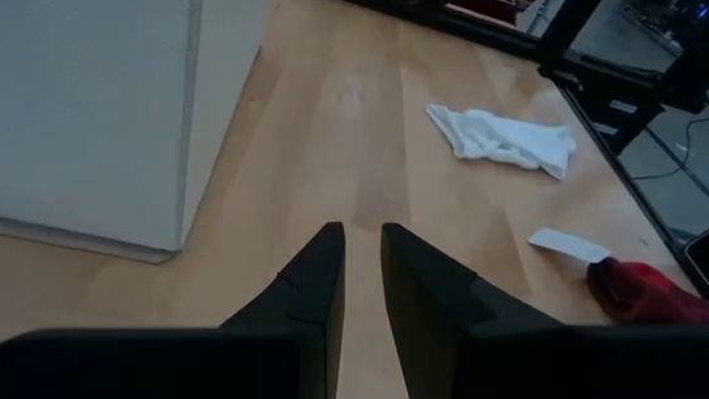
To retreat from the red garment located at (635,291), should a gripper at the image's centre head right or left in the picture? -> left
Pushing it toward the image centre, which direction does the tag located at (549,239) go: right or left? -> left
